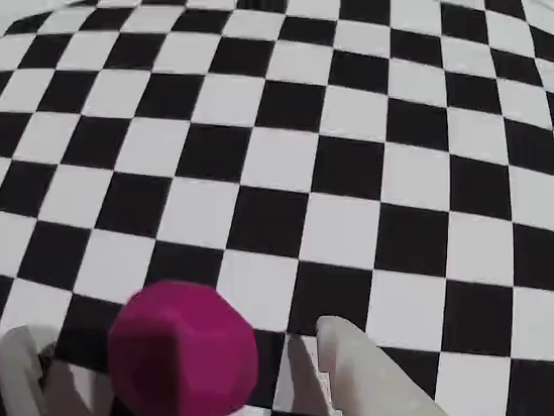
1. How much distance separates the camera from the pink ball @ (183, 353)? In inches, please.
I'd estimate 4.2 inches.
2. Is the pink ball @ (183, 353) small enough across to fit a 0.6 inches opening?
no
